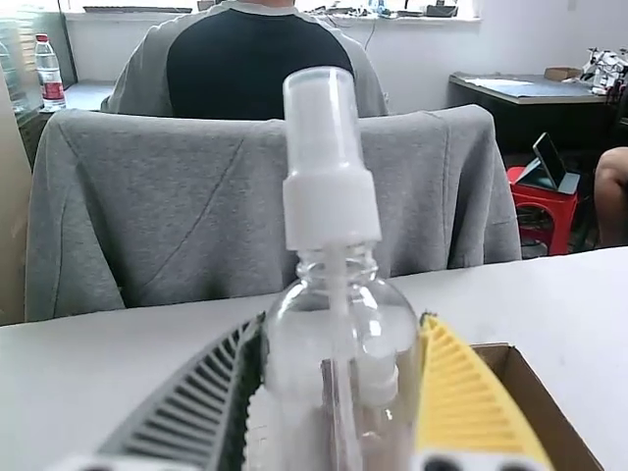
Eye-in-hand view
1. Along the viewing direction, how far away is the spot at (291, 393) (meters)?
0.110 meters
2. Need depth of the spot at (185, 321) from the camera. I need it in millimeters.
450 millimeters
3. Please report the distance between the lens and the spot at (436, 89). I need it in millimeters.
2163 millimeters
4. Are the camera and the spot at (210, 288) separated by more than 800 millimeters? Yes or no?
no
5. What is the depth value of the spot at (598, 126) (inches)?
68.2 inches
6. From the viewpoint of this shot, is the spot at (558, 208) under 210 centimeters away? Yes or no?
yes
